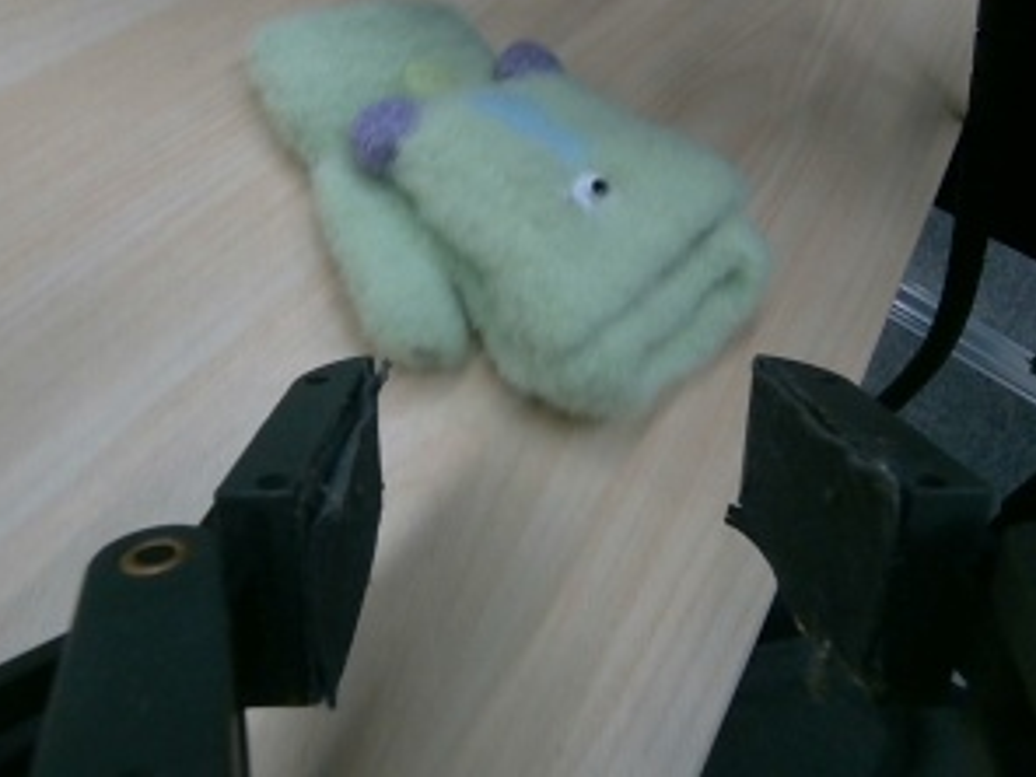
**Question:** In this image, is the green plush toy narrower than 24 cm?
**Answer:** Yes.

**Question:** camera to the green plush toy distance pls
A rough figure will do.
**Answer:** Around 14 cm.

